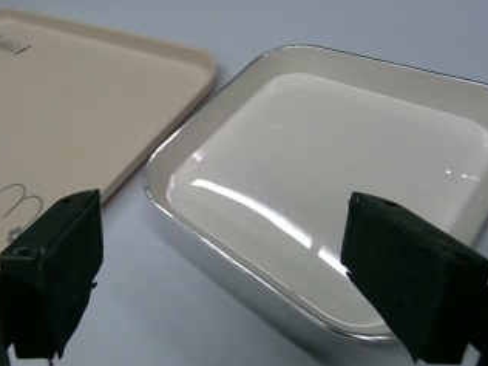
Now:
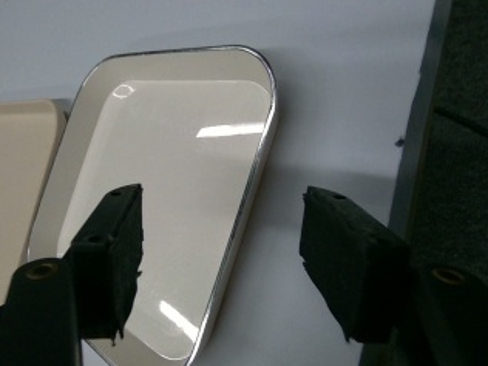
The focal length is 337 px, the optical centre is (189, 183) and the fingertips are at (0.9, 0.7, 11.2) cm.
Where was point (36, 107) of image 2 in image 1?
[179, 53]
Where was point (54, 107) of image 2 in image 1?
[213, 62]
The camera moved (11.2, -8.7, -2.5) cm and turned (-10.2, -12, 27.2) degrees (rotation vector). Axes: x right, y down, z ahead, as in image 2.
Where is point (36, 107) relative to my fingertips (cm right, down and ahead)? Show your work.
In image 1: (179, 53)
Lens distortion: small
Corrected for the turn = (179, 53) rotated by (10.2, 12, -27.2) degrees = (171, -15)
Disparity in x = 171 - 36 = 135 px
Pixels from centre = 171 - 189 = -18 px
Depth = (focal length × move right - pixels from centre × move ahead) / disparity = (337 × 11.2 - (-18) × (-2.5)) / 135 = (3774.4 - 45) / 135 = 3729.4 / 135 = 27.6 cm
Right of the camera = (x - centre x) × depth / focal length = (36 - 189) × 27.6 / 337 = -12.5 cm
Down from the camera = (y - centre y) × depth / focal length = (107 - 183) × 27.6 / 337 = -6.2 cm
From the fingertips = (right, down, depth) - fingertips = (-12.5, -6.2, 27.6) - (0.9, 0.7, 11.2) = (-13.4, -6.9, 16.4) cm
Between the fingers? no
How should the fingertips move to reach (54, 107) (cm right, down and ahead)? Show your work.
In image 1: (213, 62)
Lens distortion: small
Corrected for the turn = (213, 62) rotated by (10.2, 12, -27.2) degrees = (208, -27)
Disparity in x = 208 - 54 = 154 px
Pixels from centre = 208 - 189 = 19 px
Depth = (focal length × move right - pixels from centre × move ahead) / disparity = (337 × 11.2 - 19 × (-2.5)) / 154 = (3774.4 - (-47.5)) / 154 = 3821.9 / 154 = 24.8 cm
Right of the camera = (x - centre x) × depth / focal length = (54 - 189) × 24.8 / 337 = -9.9 cm
Down from the camera = (y - centre y) × depth / focal length = (107 - 183) × 24.8 / 337 = -5.6 cm
From the fingertips = (right, down, depth) - fingertips = (-9.9, -5.6, 24.8) - (0.9, 0.7, 11.2) = (-10.8, -6.3, 13.6) cm
Between the fingers? no
